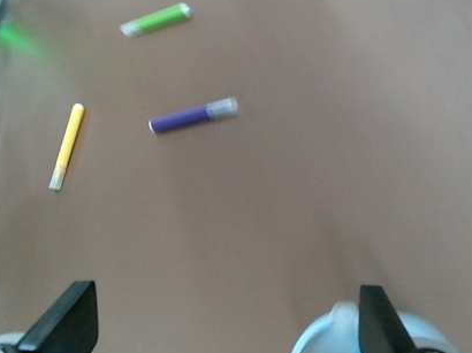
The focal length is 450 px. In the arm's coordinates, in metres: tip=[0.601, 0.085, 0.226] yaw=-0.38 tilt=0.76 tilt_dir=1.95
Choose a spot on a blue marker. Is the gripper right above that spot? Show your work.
Blue marker: at (221, 108)
Where the gripper would land: (411, 306)
Offset right in the image ≈ -0.186 m
Offset up in the image ≈ 0.222 m
Image right, in the arm's axes = (cos(yaw), sin(yaw)) = (cos(-0.38), sin(-0.38)) = (0.929, -0.371)
Image up, in the arm's axes = (-sin(yaw), cos(yaw)) = (0.371, 0.929)
Move = offset right × image right + offset up × image up = -0.186 × (0.929, -0.371) + 0.222 × (0.371, 0.929) = (-0.090, 0.275) m
Target = tip + move = (0.601, 0.085) + (-0.090, 0.275) = (0.511, 0.360) m
Length of the move = √((-0.090)² + 0.275²) = 0.289 m
Lined up (within 0.02 m)? 0.289 ≥ 0.02, so no
